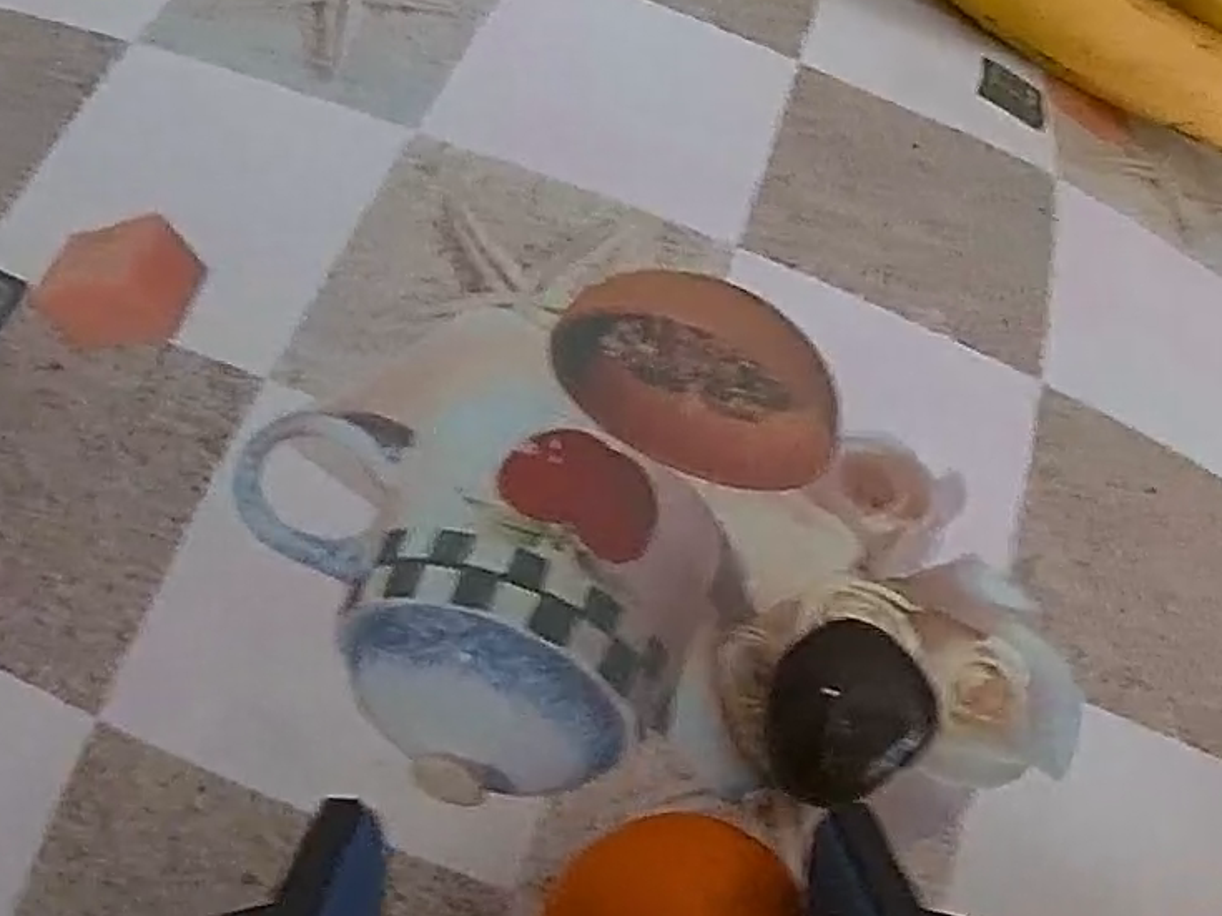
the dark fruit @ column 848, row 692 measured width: 3cm
